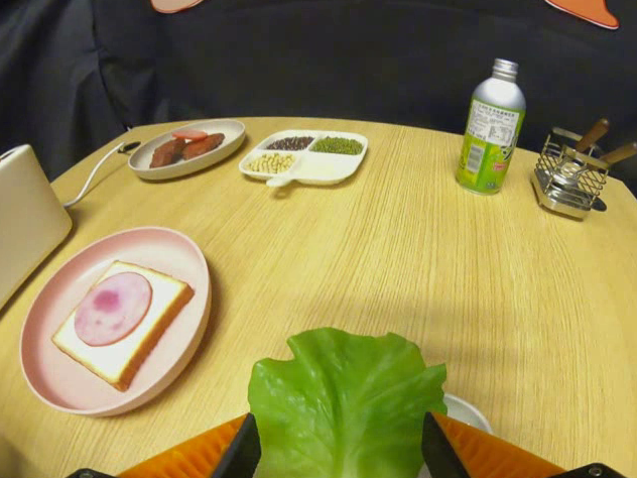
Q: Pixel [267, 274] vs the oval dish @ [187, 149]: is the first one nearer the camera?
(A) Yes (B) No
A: (A) Yes
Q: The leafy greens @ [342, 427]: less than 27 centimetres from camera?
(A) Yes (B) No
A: (A) Yes
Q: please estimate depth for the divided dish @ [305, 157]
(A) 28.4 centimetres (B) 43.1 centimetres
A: (B) 43.1 centimetres
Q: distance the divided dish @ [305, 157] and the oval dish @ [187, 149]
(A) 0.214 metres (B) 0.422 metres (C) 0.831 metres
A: (A) 0.214 metres
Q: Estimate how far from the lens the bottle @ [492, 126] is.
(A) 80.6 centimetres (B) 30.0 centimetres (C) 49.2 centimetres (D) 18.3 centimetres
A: (B) 30.0 centimetres
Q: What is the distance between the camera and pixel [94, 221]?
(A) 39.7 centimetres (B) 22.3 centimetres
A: (A) 39.7 centimetres
